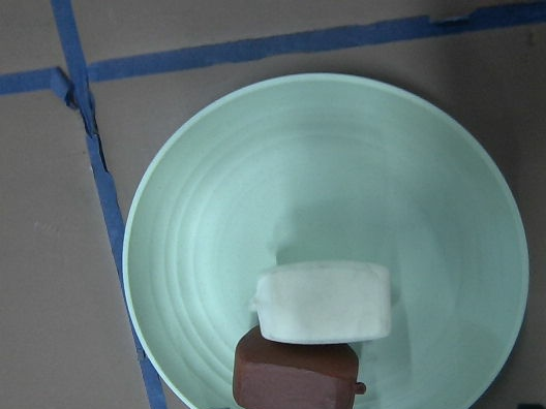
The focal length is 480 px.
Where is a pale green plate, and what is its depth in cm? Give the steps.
Pixel: (306, 165)
Endpoints: (125, 252), (528, 281)
Span in the image = √((528 − 125)² + (281 − 252)²) = 404 px
True span ≈ 19.6 cm
Distance = focal length × true span ÷ span in the image = 480 × 19.6 ÷ 404 = 23.3 cm
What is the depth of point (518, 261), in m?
0.234
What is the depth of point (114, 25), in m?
0.233
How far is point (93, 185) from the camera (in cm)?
25.4
